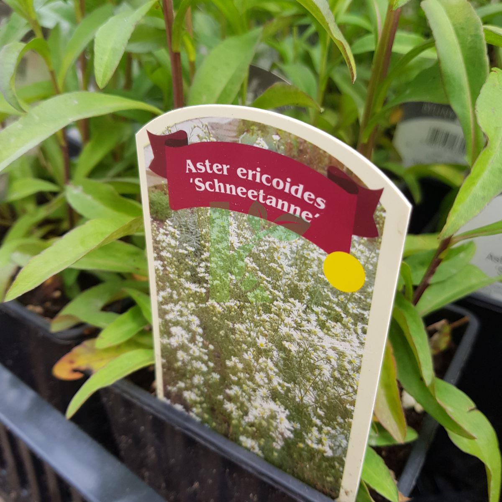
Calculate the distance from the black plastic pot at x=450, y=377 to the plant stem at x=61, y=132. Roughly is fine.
approximately 152 millimetres
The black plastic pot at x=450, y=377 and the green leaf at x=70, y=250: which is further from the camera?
the black plastic pot
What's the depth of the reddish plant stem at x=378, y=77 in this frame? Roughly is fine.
approximately 213 millimetres
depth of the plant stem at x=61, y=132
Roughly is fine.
approximately 253 millimetres
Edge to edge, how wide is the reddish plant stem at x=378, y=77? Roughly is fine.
approximately 4 millimetres
